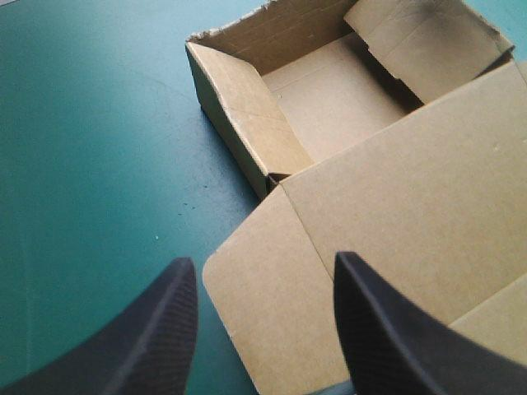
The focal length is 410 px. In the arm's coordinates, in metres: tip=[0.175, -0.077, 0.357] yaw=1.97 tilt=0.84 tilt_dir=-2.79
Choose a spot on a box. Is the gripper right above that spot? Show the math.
Box: pixel (295, 86)
Where the gripper would land: (246, 357)
Offset right in the picture ≈ 0.065 m
Offset up in the picture ≈ 0.318 m
Picture right, in the arm's axes = (cos(yaw), sin(yaw)) = (cos(1.97), sin(1.97)) = (-0.389, 0.921)
Picture up, in the arm's axes = (-sin(yaw), cos(yaw)) = (-0.921, -0.389)
Move = offset right · picture right + offset up · picture up = 0.065 · (-0.389, 0.921) + 0.318 · (-0.921, -0.389) = (-0.318, -0.064) m
New position = tip + move = (0.175, -0.077) + (-0.318, -0.064) = (-0.143, -0.141) m
Length of the move = √((-0.318)² + (-0.064)²) = 0.324 m
Lined up (within 0.02 m)? 0.324 ≥ 0.02, so no
